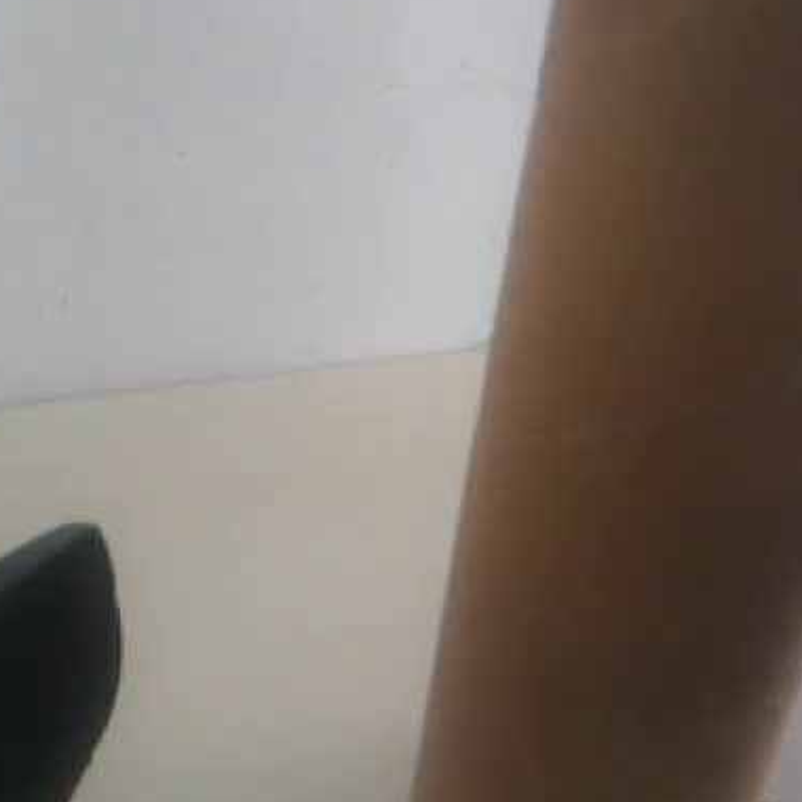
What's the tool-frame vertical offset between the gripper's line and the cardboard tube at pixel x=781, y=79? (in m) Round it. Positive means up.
0.06
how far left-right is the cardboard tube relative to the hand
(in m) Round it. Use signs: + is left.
-0.02
